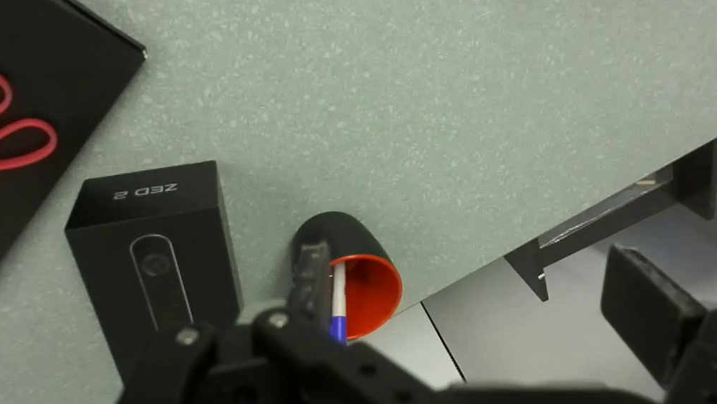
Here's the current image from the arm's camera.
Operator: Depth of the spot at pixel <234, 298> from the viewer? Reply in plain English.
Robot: Around 41.2 centimetres.
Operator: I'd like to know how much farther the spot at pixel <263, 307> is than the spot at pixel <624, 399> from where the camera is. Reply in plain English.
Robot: It's 42.1 centimetres deeper.
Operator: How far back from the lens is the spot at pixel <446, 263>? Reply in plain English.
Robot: I'd say 55.6 centimetres.
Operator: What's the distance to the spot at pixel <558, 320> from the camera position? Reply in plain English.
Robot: Maybe 97.7 centimetres.
